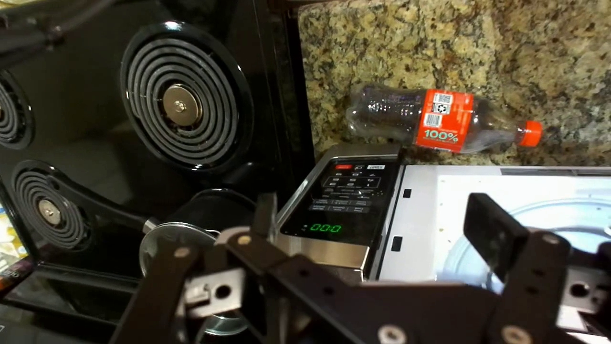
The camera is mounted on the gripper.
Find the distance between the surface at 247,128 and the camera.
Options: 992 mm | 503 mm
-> 503 mm
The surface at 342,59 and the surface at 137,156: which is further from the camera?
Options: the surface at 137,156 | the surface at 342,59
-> the surface at 137,156
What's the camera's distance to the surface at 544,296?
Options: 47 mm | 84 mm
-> 84 mm
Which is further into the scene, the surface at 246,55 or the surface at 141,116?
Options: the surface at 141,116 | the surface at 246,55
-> the surface at 141,116
